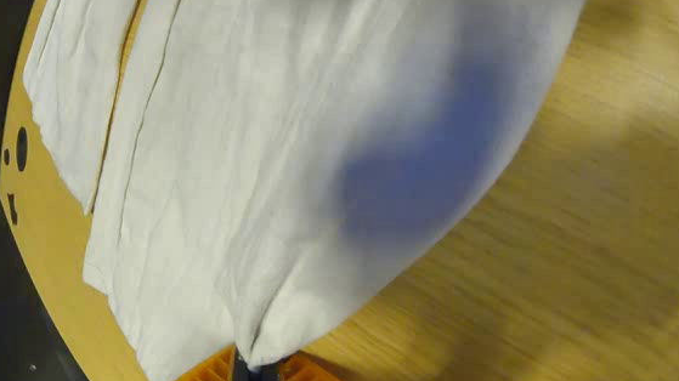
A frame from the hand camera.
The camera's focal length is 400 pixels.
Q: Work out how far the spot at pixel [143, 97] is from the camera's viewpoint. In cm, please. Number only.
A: 17.0
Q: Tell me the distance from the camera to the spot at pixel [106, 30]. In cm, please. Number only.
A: 19.4
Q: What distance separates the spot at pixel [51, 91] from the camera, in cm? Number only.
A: 25.0
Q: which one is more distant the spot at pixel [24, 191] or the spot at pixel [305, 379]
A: spot at pixel [24, 191]
